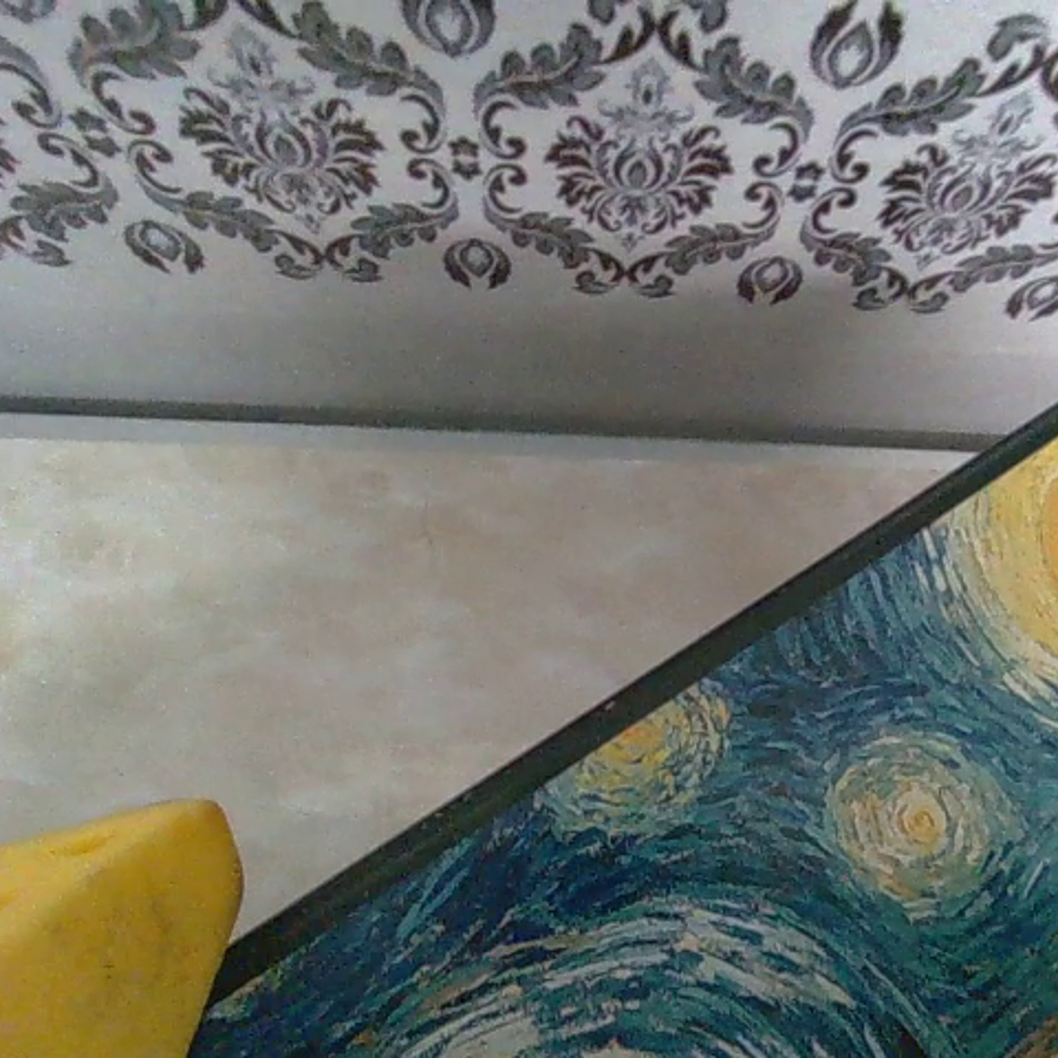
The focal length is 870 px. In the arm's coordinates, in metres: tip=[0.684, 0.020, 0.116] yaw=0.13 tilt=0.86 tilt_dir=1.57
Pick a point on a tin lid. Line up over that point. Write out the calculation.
Tin lid: pixel (937, 816)
Spot straight below the gripper: (659, 854)
Error right in the image ≈ 0.033 m
Error up in the image ≈ 0.005 m
Image right, in the arm's axes = (cos(yaw), sin(yaw)) = (cos(0.13), sin(0.13)) = (0.992, 0.130)
Image up, in the arm's axes = (-sin(yaw), cos(yaw)) = (-0.130, 0.992)
Move = error right × image right + error up × image up = 0.033 × (0.992, 0.130) + 0.005 × (-0.130, 0.992) = (0.032, 0.009) m
Target = tip + move = (0.684, 0.020) + (0.032, 0.009) = (0.716, 0.029) m
Distance to move = √(0.032² + 0.009²) = 0.033 m
Lined up before the move (within 0.02 m)? 0.033 ≥ 0.02, so no
